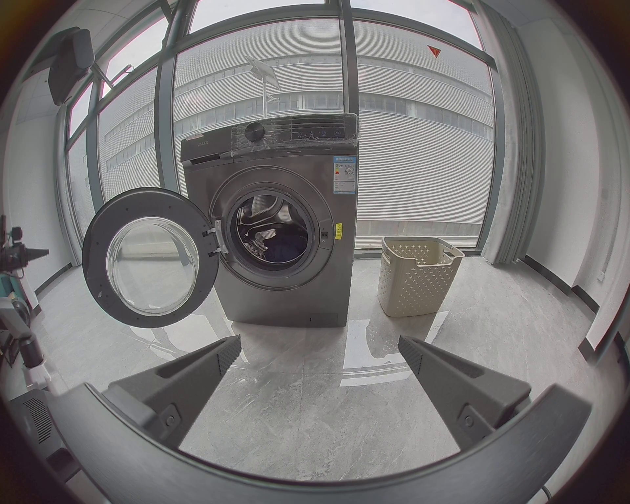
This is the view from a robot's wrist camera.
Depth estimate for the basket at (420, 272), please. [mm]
Approx. 661 mm.
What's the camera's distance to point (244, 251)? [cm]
Approx. 62.7 cm.
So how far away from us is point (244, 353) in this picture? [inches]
Approx. 25.0 in.
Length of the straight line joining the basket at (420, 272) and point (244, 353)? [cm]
Approx. 82.9 cm.
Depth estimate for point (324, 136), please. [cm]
Approx. 41.7 cm.
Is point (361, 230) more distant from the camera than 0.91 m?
Yes.
